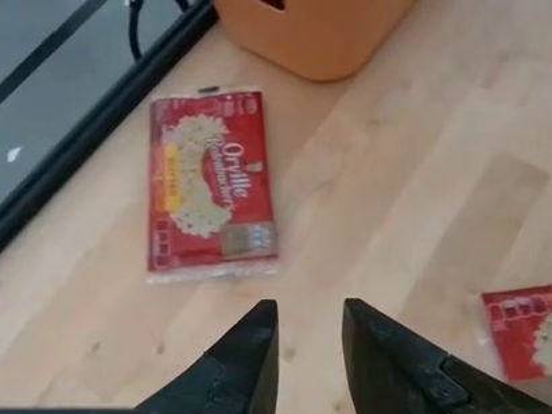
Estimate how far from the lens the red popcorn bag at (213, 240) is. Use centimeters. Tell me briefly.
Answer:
From the viewpoint of this photo, the red popcorn bag at (213, 240) is 34.7cm away.
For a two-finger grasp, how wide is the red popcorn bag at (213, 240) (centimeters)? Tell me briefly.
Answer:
To fit around the red popcorn bag at (213, 240), the fingers should spread 10.0cm.
